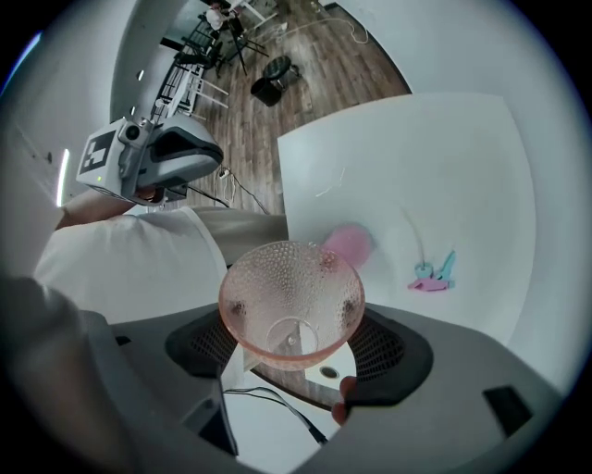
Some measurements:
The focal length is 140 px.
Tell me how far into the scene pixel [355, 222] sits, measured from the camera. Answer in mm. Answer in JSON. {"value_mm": 272}
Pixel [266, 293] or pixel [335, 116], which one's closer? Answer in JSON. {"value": "pixel [266, 293]"}
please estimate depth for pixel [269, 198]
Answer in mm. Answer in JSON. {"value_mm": 1386}
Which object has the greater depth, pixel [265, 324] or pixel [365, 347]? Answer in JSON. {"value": "pixel [265, 324]"}
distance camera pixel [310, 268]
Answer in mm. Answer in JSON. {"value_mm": 79}
